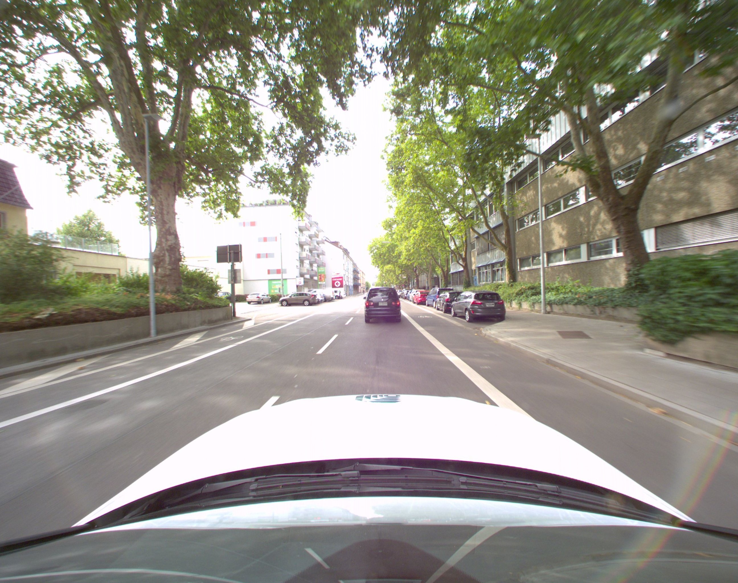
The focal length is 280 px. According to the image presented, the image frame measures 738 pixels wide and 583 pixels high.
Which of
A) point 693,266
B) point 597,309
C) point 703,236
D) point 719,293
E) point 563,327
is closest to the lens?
point 719,293

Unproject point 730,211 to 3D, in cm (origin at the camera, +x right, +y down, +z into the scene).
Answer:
(1391, -300, 1079)

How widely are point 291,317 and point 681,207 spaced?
2064 centimetres

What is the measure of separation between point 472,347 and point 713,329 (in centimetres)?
413

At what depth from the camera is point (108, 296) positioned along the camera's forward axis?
12.1 meters

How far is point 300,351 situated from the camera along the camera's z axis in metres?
7.29

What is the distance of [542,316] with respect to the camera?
39.9 ft

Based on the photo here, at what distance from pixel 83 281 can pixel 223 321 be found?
6109 millimetres

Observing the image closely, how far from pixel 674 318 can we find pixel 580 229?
16881 mm

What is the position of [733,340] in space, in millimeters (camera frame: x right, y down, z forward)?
(5335, 749, 4101)

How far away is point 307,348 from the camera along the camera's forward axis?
7702 millimetres

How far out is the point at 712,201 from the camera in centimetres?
1117

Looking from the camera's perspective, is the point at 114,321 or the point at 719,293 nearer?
the point at 719,293

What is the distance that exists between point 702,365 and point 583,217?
56.2 feet

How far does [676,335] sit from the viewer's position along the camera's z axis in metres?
4.86

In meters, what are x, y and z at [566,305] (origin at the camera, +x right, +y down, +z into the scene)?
(8.50, 0.67, 12.20)

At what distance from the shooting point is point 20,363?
699 centimetres

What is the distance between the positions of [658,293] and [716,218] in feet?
35.1

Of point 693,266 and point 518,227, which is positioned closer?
point 693,266

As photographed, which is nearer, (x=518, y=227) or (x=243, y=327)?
(x=243, y=327)

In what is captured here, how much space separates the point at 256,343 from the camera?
29.2 feet

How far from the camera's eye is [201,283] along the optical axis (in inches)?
698

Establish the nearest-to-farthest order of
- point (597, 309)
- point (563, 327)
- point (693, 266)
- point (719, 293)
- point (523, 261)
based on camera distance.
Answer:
point (719, 293), point (693, 266), point (563, 327), point (597, 309), point (523, 261)
